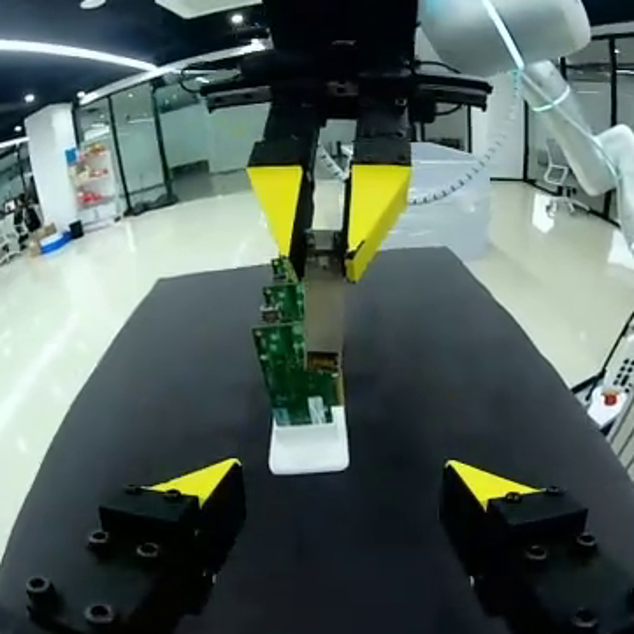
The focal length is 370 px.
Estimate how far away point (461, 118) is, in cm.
476.7
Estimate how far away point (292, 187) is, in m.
0.132
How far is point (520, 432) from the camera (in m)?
0.365
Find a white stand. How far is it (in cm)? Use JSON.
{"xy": [304, 450], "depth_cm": 36.2}
